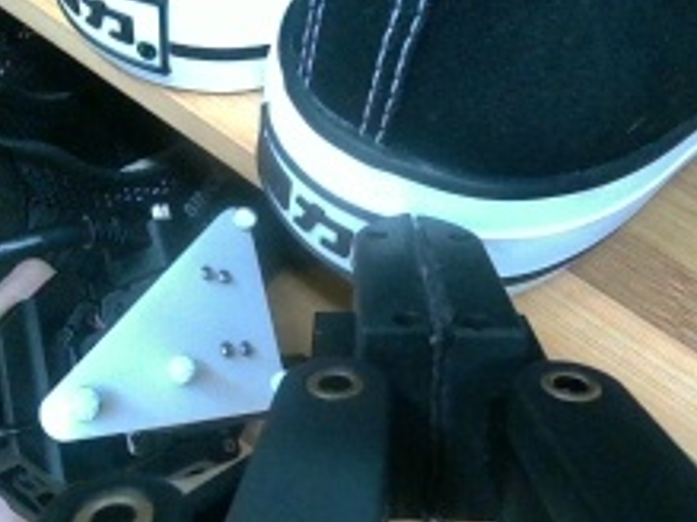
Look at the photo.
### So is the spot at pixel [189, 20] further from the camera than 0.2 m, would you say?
No.

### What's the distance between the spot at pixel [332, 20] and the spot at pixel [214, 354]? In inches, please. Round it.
They're about 3 in apart.

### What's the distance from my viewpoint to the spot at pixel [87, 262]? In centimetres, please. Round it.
I'd estimate 20 cm.

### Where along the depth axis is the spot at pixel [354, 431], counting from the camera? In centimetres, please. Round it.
Roughly 7 cm.

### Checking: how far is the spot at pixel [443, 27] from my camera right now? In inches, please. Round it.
Its depth is about 4 in.

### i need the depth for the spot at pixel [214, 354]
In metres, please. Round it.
Around 0.17 m.

